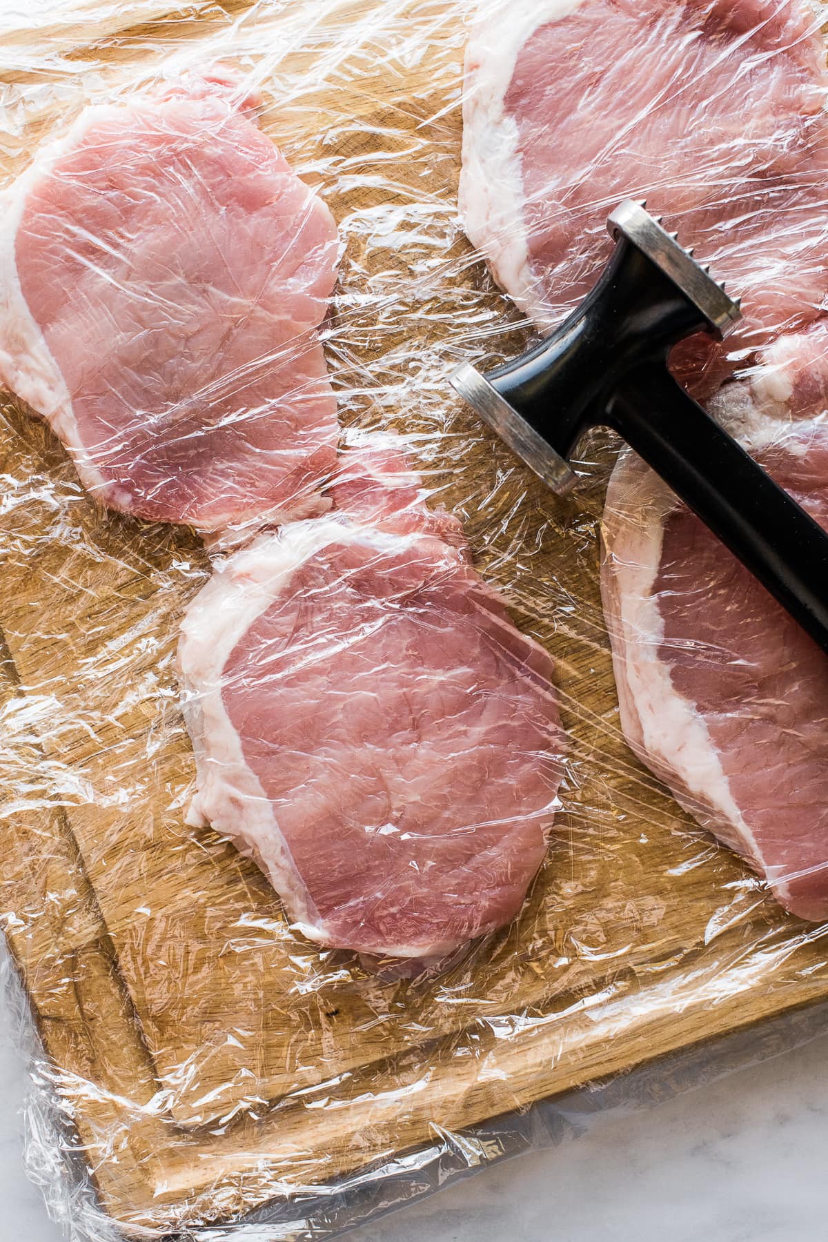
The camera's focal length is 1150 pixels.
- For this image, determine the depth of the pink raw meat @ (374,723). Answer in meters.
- The pink raw meat @ (374,723) sits about 0.306 m away.
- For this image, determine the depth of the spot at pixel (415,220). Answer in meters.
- The spot at pixel (415,220) sits about 0.319 m away.
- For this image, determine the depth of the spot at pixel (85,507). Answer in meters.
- The spot at pixel (85,507) sits about 0.320 m away.
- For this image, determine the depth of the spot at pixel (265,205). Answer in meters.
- The spot at pixel (265,205) sits about 0.312 m away.
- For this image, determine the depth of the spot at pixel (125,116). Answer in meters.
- The spot at pixel (125,116) sits about 0.311 m away.
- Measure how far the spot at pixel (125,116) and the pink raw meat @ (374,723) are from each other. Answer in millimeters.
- Around 176 mm.
